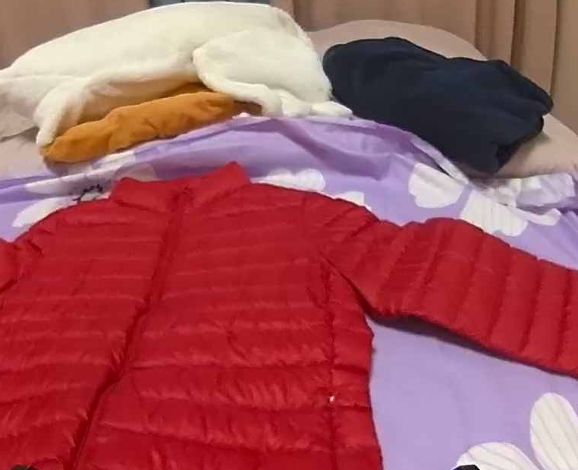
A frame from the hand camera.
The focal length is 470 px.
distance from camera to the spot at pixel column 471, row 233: 444mm
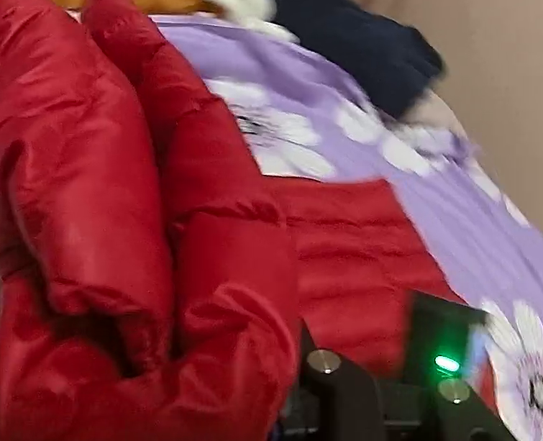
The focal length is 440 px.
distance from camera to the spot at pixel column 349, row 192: 382mm
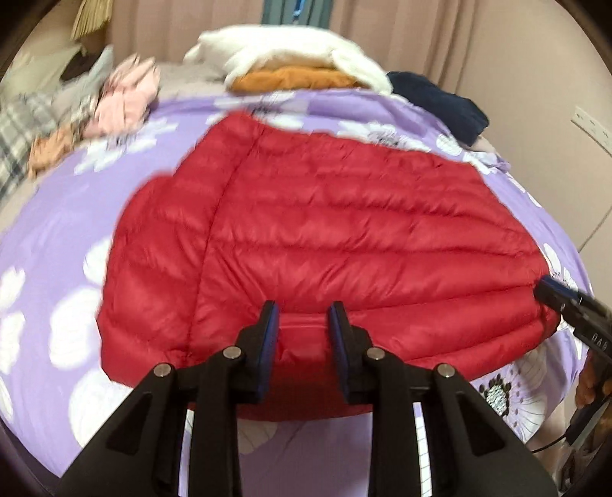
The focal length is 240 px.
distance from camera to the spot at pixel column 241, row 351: 74mm
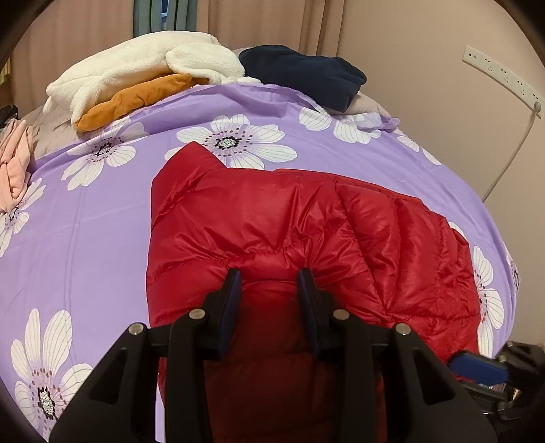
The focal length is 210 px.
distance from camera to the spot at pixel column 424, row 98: 624mm
